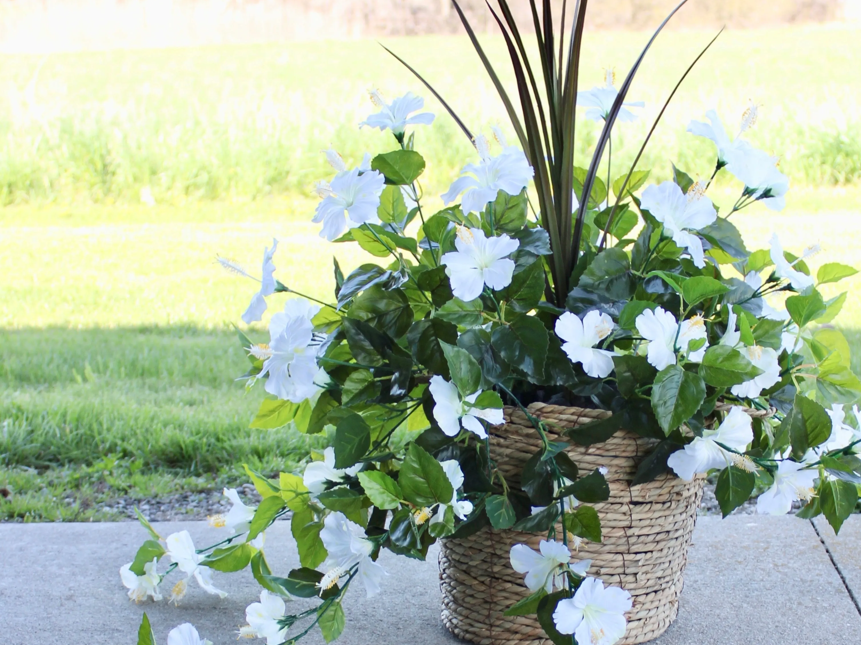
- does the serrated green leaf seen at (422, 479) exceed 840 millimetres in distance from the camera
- Yes.
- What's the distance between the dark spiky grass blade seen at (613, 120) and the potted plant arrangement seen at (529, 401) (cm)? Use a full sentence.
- Going straight from the dark spiky grass blade seen at (613, 120) to the potted plant arrangement seen at (529, 401) covers 32.5 centimetres.
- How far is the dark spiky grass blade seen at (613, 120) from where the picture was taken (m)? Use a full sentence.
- The range from the camera to the dark spiky grass blade seen at (613, 120) is 1.796 metres.
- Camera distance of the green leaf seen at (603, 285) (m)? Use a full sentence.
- From the viewpoint of this photo, the green leaf seen at (603, 285) is 1.712 metres away.
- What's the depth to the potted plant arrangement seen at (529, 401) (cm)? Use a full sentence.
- The z-distance from the camera to the potted plant arrangement seen at (529, 401) is 176.2 centimetres.
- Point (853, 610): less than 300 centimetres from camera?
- Yes.
